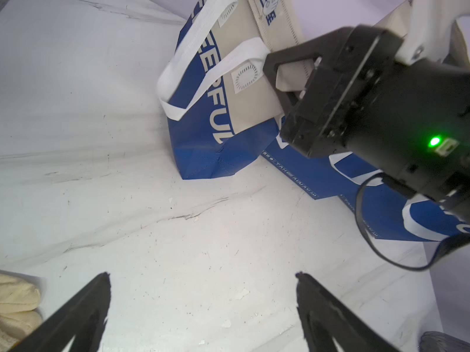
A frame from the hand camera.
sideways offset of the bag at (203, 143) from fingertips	0.3 centimetres to the left
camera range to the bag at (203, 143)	26.3 centimetres
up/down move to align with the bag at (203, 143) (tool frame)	0.3 centimetres up
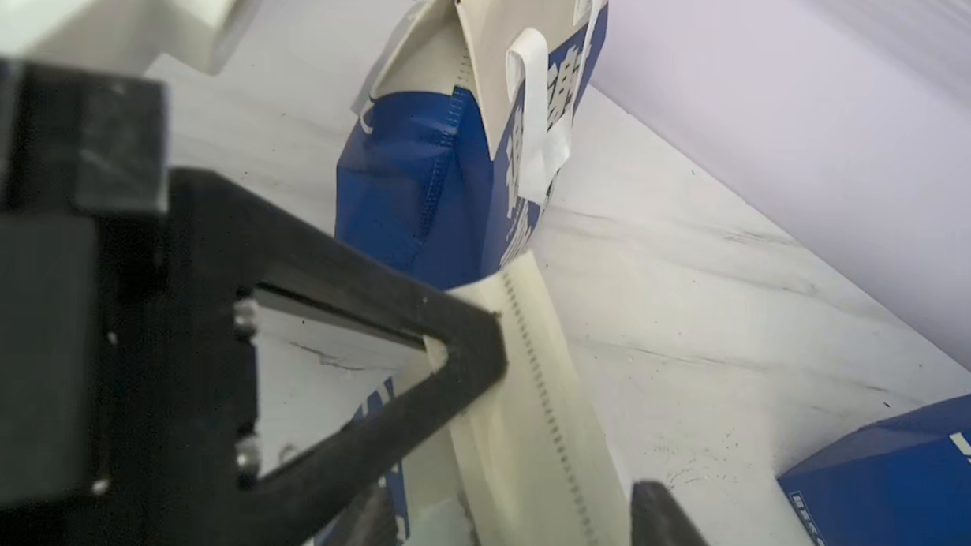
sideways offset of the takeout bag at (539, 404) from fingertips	0.7 centimetres to the right
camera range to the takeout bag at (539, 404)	12.7 centimetres
